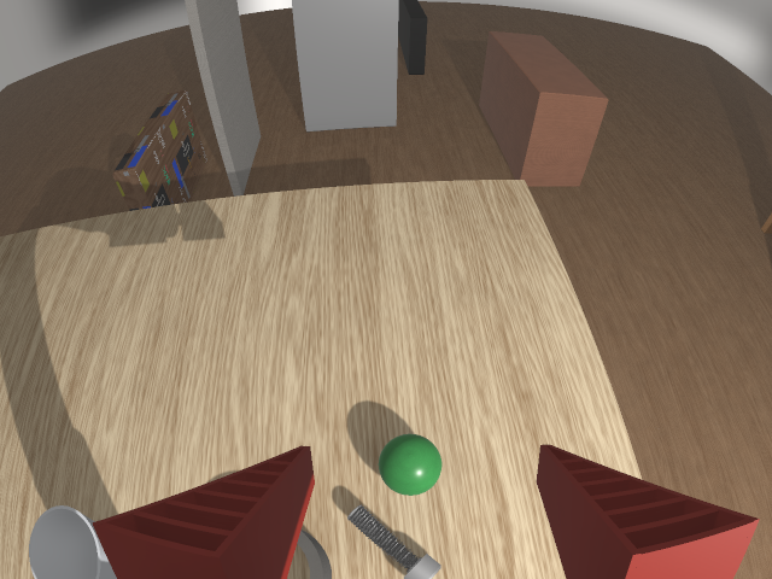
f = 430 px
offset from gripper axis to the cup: 13.5 in left and 8.1 in down
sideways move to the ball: 0.5 in left
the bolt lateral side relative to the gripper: Left
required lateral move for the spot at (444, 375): Right
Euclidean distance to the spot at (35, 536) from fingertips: 15.5 in
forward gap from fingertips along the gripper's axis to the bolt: 6.8 in
